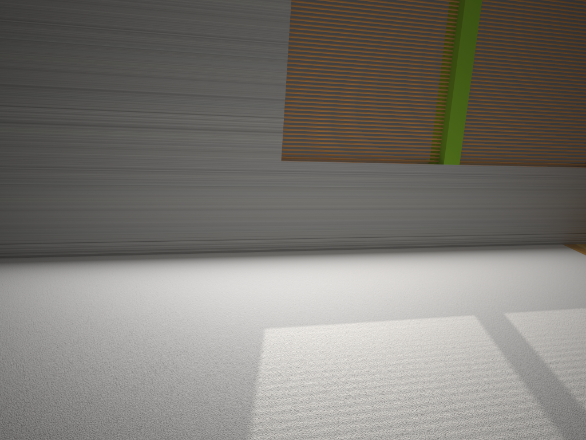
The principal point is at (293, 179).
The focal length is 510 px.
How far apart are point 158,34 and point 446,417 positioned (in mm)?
2604

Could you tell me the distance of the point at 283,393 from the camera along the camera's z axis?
6.74 feet

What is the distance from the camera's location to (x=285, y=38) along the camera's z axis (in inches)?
132

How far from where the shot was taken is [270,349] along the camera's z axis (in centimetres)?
237

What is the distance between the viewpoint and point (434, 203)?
3.90m

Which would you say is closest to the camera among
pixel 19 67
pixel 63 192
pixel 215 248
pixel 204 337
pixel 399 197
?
pixel 204 337

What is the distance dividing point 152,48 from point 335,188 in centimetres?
156

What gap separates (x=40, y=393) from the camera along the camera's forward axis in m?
1.95

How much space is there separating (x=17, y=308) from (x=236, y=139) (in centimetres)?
161

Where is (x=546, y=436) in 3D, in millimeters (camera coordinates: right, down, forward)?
(959, 969, 1912)

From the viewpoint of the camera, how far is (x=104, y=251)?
3.35 meters

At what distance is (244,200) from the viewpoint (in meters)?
3.52

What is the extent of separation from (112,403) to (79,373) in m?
0.26

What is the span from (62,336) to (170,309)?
1.76 ft

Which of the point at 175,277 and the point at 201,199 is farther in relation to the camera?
the point at 201,199

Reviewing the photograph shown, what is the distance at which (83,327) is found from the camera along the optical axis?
8.06 ft

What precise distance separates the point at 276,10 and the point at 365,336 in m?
2.08

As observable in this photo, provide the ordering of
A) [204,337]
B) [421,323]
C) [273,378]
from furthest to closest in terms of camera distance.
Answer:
[421,323]
[204,337]
[273,378]

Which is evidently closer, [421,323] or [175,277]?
[421,323]

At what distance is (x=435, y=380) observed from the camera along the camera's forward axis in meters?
2.22

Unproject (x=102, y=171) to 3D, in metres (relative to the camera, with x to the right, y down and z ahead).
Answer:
(-1.22, -0.05, 3.24)

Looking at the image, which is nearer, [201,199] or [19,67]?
[19,67]

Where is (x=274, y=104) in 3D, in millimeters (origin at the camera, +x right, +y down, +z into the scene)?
(-122, -506, 3422)
